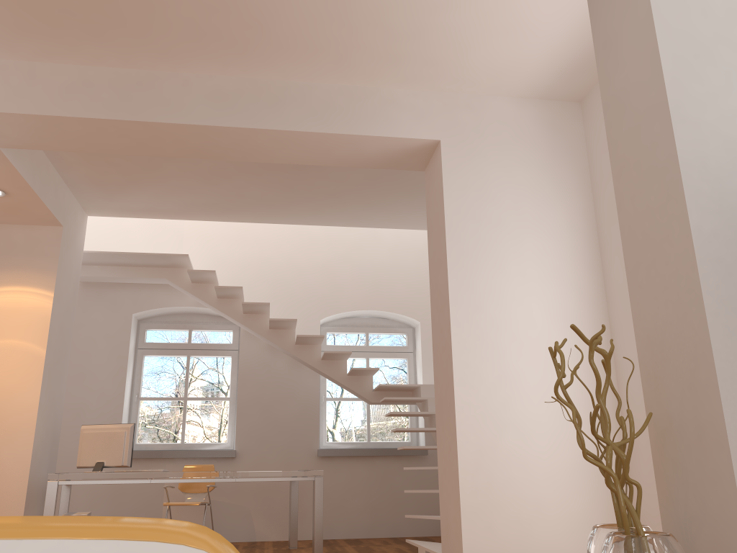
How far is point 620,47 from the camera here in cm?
220

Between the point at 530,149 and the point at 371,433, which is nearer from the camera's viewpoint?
the point at 530,149

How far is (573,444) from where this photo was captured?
13.4 feet

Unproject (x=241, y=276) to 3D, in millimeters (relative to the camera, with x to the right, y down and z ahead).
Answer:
(-1621, -5, 8145)

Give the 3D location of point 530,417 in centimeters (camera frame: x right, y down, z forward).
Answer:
(104, 90, 408)

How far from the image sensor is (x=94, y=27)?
3995 millimetres

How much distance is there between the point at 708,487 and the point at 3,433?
18.2 ft

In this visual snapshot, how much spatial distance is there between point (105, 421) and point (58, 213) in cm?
270

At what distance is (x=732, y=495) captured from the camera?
1601 millimetres

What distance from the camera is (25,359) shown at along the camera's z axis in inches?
222

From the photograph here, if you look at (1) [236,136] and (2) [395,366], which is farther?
(2) [395,366]

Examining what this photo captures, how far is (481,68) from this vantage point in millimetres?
4458

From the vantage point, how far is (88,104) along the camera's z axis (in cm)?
428

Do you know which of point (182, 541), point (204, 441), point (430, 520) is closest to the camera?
point (182, 541)

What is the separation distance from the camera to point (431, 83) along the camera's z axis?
4.61 meters

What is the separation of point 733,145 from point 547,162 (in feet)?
9.24

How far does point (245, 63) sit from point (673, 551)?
3.88 m

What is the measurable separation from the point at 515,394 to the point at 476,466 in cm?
53

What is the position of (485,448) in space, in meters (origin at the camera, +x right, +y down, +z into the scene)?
(0.73, 1.08, 3.98)

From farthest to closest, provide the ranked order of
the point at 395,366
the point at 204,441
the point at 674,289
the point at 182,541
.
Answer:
the point at 395,366
the point at 204,441
the point at 674,289
the point at 182,541

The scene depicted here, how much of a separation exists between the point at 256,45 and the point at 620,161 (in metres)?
2.80

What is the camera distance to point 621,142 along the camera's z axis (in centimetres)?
217

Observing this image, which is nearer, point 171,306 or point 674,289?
point 674,289
